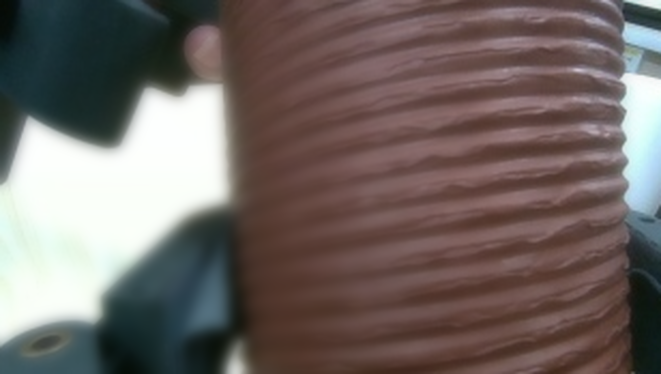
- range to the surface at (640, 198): 253 mm
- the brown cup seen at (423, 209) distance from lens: 53 mm
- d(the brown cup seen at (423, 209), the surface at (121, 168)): 383 mm
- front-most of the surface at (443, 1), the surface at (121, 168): The surface at (443, 1)
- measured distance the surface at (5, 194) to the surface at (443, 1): 372 mm
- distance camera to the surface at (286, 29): 62 mm
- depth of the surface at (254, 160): 68 mm
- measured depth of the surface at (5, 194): 341 mm
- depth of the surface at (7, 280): 270 mm
